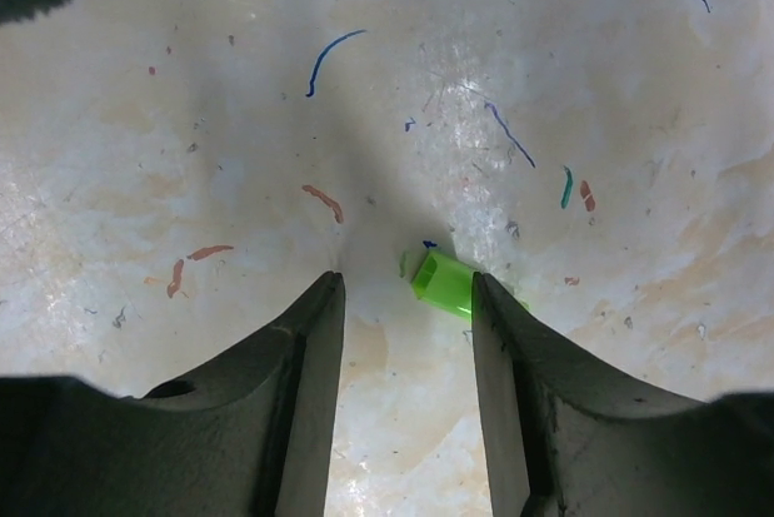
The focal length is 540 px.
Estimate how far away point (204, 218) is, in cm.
14.4
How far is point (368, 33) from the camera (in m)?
0.14
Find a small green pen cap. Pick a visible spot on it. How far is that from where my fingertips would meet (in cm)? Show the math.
Where the fingertips would meet: at (407, 287), depth ≈ 14.9 cm
Small green pen cap: at (440, 284), depth ≈ 15.5 cm
Ahead = object depth - fingertip depth = 15.5 - 14.9 = 0.6 cm
Right of the fingertips ≈ 0.9 cm
Down from the fingertips ≈ 0.0 cm
Straight-line distance = √(ahead² + right² + down²) = √(0.6² + 0.9² + 0.0²) = 1.1 cm
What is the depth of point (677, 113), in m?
0.16
